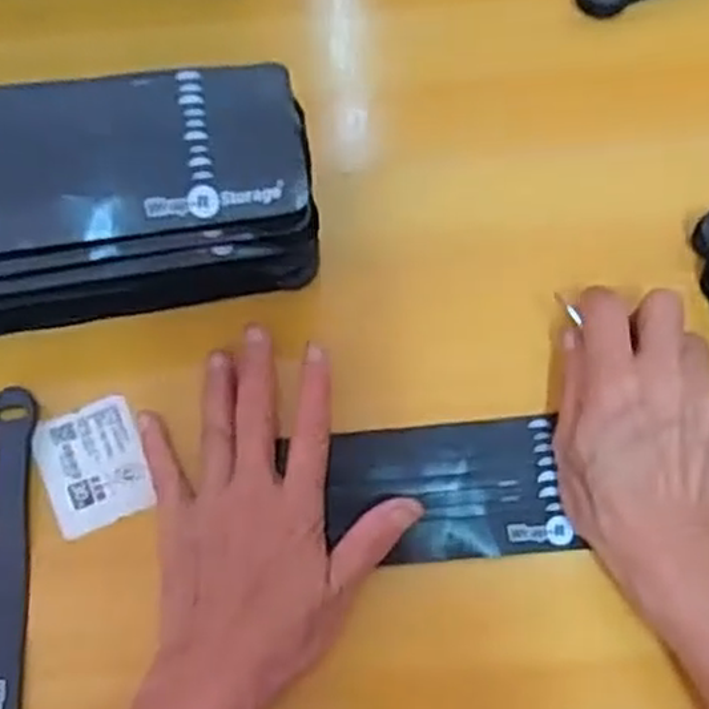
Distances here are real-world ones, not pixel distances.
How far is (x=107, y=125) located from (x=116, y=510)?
173 mm

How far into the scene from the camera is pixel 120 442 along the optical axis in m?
0.443

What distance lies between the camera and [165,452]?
43.0cm

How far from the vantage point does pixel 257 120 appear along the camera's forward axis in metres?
0.408

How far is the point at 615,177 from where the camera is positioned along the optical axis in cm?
50.8

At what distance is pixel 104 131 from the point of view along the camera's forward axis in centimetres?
40.5

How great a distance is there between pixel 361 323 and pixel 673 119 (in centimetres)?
20.5

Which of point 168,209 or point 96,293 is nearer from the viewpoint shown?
point 168,209

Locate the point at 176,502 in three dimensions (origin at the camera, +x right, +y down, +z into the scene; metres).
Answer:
(-0.082, 0.068, 0.419)

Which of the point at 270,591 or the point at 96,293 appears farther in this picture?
the point at 96,293

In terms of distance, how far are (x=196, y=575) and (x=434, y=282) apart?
197 mm

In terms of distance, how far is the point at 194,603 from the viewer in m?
0.382

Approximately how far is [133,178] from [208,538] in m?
0.157

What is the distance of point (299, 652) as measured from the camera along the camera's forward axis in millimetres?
377

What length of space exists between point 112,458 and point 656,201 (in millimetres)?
310

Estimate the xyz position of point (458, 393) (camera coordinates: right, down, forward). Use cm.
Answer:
(5.1, 2.0, 45.6)

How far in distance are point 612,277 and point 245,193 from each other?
201 millimetres

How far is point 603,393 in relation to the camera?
0.403m

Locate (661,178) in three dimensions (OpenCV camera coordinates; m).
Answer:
(0.162, -0.091, 0.503)

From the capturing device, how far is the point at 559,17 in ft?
1.768
